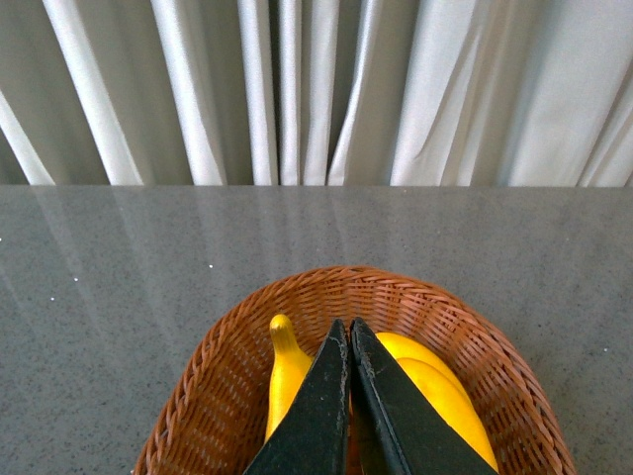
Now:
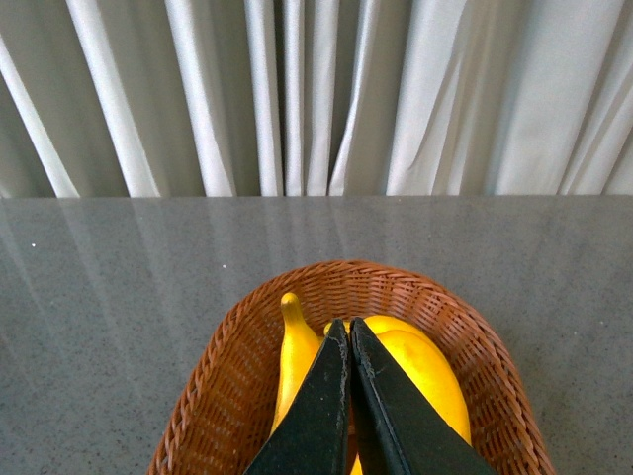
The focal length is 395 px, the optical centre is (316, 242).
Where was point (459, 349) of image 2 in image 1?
[479, 376]
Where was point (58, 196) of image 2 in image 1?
[31, 183]
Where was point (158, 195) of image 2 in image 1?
[141, 183]
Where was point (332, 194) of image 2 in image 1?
[332, 183]
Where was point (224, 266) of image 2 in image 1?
[210, 266]
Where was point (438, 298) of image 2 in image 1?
[454, 313]
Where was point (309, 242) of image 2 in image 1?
[305, 239]
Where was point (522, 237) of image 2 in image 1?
[541, 234]
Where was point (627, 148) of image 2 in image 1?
out of view
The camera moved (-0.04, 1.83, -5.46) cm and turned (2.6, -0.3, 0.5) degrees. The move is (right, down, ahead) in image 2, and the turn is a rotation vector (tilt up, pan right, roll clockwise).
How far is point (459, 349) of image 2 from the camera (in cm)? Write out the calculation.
Match in image 1: (479, 376)
Lens distortion: small
Without the rotation = (479, 376) rotated by (-2.6, 0.3, -0.5) degrees = (485, 395)
Shift in y = 395 − 349 = 46 px
Pixels from centre = 395 − 242 = 153 px
Depth = (focal length × move down − pixels from centre × move ahead) ÷ shift = (395 × 1.83 − 153 × (-5.46)) ÷ 46 = (722.85 − (-835.38)) ÷ 46 = 1558.23 ÷ 46 = 33.9 cm
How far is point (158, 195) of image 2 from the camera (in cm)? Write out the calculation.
Match in image 1: (141, 183)
Lens distortion: small
Without the rotation = (141, 183) rotated by (-2.6, 0.3, -0.5) degrees = (144, 203)
Shift in x = 144 − 158 = -14 px
Pixels from centre = 144 − 316 = -172 px
Depth = (focal length × move right − pixels from centre × move ahead) ÷ shift = (395 × (-0.04) − (-172) × (-5.46)) ÷ (-14) = (-15.8 − 939.12) ÷ (-14) = -954.92 ÷ (-14) = 68.2 cm
